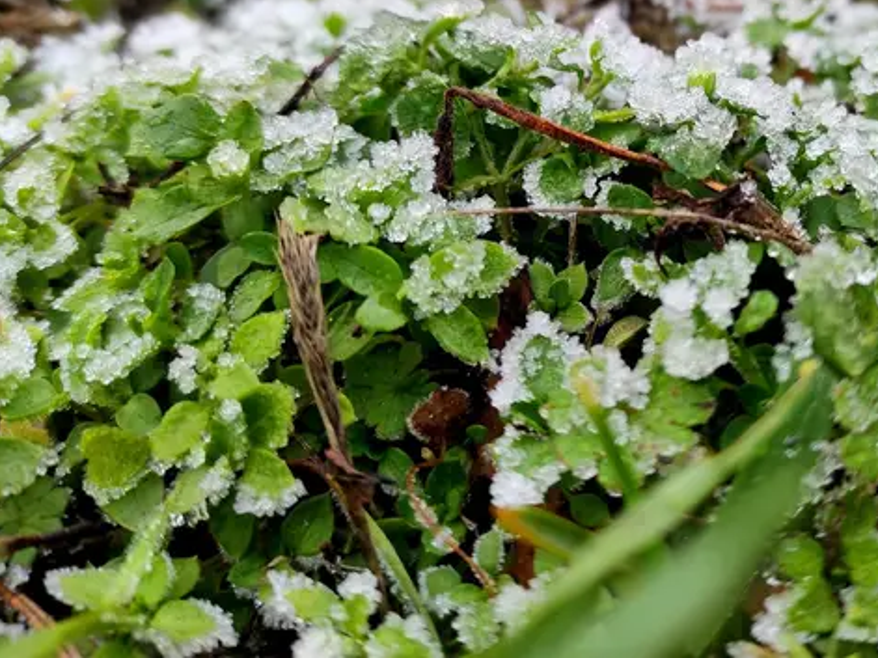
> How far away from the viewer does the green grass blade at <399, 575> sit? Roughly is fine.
The green grass blade at <399, 575> sits about 154 millimeters away.
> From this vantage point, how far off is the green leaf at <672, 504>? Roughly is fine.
Estimated at 137 millimeters.
